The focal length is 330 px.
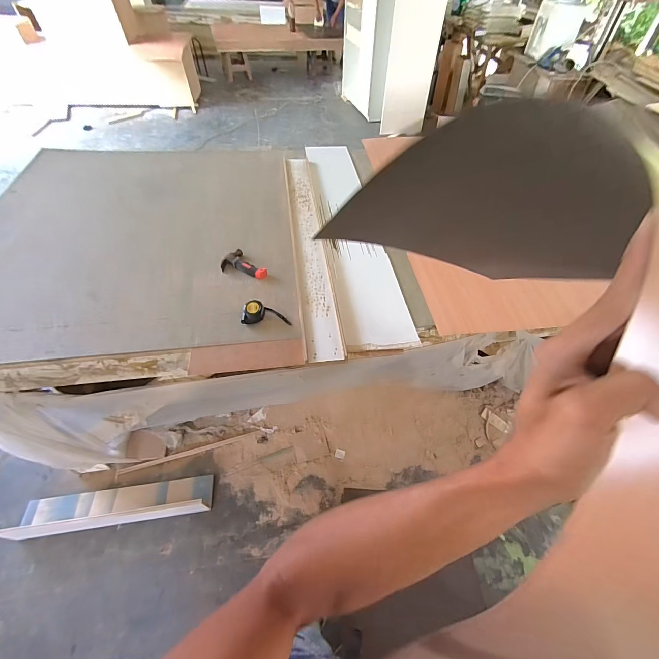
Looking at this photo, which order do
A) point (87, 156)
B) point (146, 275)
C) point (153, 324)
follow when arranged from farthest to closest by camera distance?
point (87, 156), point (146, 275), point (153, 324)

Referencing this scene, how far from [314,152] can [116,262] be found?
1.00m

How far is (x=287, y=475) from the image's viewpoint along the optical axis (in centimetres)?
138.3

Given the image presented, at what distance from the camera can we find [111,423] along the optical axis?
1187 millimetres

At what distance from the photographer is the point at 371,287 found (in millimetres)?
1032

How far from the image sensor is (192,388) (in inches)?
48.74

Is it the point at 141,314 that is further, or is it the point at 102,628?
the point at 102,628

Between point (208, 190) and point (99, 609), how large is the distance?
154.5 cm

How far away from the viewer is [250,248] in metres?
1.16

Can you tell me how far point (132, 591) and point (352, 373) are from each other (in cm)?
114.2

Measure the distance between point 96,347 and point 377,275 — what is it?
82.3cm

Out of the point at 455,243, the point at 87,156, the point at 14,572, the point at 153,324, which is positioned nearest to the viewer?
the point at 455,243

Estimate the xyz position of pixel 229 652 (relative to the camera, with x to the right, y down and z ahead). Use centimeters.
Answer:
(-6.4, 21.0, 20.3)

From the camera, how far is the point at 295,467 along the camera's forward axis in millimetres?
1400

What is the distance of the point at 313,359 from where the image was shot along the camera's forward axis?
840 mm

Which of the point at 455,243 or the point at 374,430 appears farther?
the point at 374,430

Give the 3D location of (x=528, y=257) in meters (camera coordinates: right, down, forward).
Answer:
(0.393, -0.139, 0.626)

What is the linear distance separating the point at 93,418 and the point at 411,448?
1.23 meters

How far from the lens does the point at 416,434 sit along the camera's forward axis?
1.45 metres

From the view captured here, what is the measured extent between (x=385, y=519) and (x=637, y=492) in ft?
2.64

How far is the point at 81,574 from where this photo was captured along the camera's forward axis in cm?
118.9

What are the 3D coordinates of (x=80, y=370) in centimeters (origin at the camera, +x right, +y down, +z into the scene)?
(-67.2, 11.8, 93.4)

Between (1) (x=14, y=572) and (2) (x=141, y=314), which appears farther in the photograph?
(1) (x=14, y=572)
